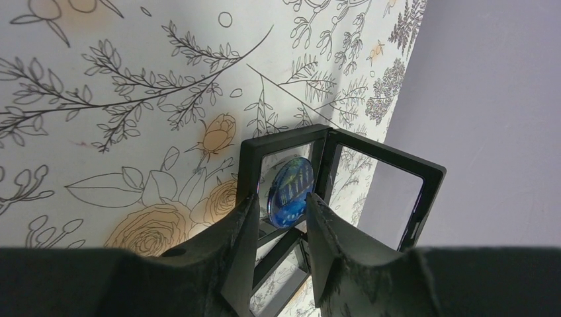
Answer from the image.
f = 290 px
Query: The wall at [489, 99] — depth?
[1] 24.9 cm [2] 12.4 cm
Result: [1] 24.9 cm
Query: Less than 9.8 cm from the camera: is that where the open black hinged case at [278, 142] is?
[1] No [2] Yes
Result: [1] No
Query: Pixel [199, 255] from the wall at [489, 99], distance?
[1] 28.2 cm [2] 14.6 cm
Result: [1] 28.2 cm
Query: Estimate depth: pixel [249, 90].
[1] 26.4 cm [2] 6.9 cm [3] 13.5 cm [4] 51.9 cm
Result: [3] 13.5 cm
Query: When you look at this picture and think about how far things are from the camera, which would you say is nearer, pixel [449, 28] or pixel [199, 255]?
[1] pixel [199, 255] [2] pixel [449, 28]
Result: [1] pixel [199, 255]
Query: What's the distance to pixel [100, 216] from the camera position?
[1] 10.4 cm [2] 21.5 cm [3] 5.1 cm [4] 2.5 cm
Result: [1] 10.4 cm
Query: Tell me if pixel [195, 251] is nearer to the camera than 3 cm.
[1] No [2] Yes
Result: [1] No
Query: Depth reading at pixel [114, 224]?
[1] 6.4 cm [2] 18.8 cm [3] 32.3 cm [4] 10.9 cm
Result: [4] 10.9 cm
